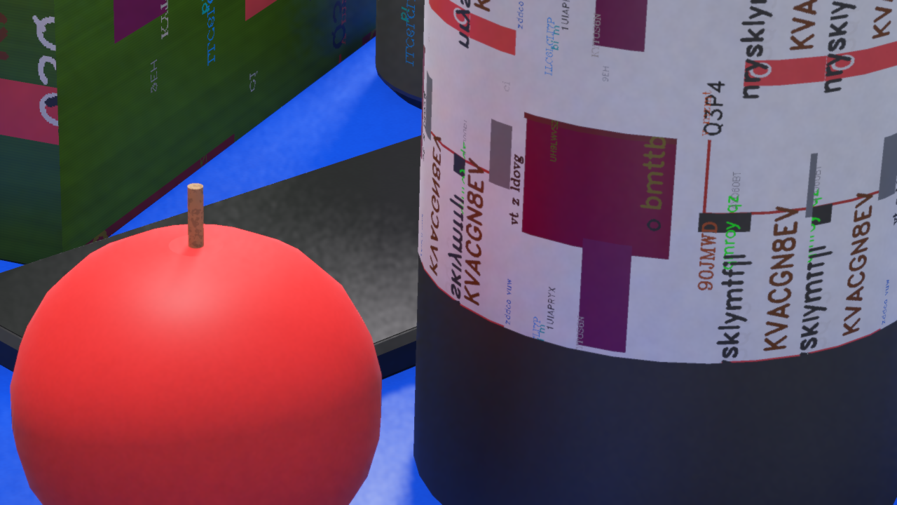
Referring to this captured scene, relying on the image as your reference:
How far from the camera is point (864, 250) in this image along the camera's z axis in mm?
412

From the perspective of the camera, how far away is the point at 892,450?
1.449 feet

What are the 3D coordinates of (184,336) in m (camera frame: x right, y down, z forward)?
(-0.040, 0.013, 0.392)

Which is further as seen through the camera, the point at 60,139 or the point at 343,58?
the point at 343,58

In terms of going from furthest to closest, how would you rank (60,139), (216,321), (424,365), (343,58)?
(343,58) → (60,139) → (424,365) → (216,321)

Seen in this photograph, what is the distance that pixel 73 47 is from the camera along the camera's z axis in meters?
0.517

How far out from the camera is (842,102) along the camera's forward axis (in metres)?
0.398

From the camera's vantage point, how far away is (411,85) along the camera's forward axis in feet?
2.030

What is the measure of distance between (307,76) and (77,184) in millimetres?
116

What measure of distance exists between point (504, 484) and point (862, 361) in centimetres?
6.3

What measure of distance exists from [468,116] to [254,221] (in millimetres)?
133

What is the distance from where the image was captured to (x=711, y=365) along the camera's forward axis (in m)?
0.410

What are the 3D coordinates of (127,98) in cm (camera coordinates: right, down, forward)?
(-6.8, -3.3, 54.4)

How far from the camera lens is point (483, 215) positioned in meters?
0.416

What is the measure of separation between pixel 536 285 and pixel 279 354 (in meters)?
0.045

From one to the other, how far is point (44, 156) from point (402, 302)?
81 millimetres

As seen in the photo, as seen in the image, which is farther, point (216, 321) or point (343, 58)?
point (343, 58)

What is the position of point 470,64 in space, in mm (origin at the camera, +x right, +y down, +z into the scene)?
(4, -30, 410)

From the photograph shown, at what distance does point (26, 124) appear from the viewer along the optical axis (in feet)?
1.706

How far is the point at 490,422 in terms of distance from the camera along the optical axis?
0.429 m

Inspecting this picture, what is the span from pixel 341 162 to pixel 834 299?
181 millimetres

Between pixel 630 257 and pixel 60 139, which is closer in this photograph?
pixel 630 257

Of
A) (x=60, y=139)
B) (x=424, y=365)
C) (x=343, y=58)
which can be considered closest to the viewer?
(x=424, y=365)
